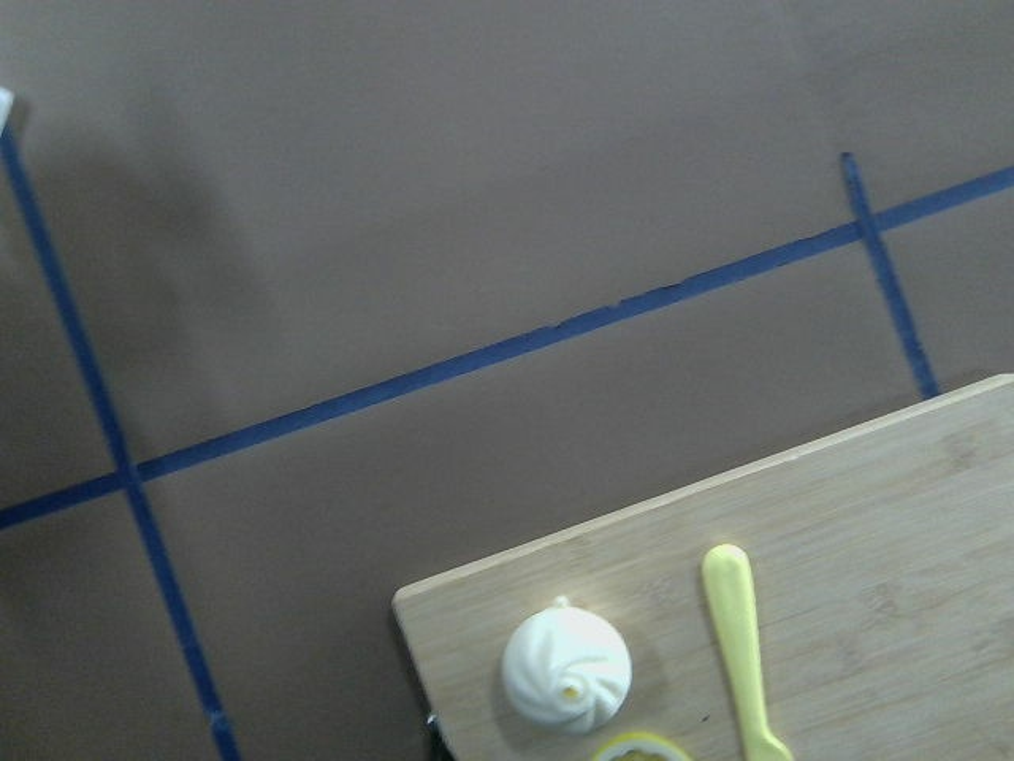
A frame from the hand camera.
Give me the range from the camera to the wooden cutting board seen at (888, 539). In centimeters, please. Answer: Maybe 35.7 cm.
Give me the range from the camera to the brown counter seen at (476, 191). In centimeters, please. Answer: Maybe 37.7 cm.
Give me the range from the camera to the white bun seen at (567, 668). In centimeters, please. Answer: Maybe 33.9 cm.
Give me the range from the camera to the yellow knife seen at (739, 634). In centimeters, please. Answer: Maybe 35.7 cm.
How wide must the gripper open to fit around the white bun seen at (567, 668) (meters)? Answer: Around 0.060 m across.
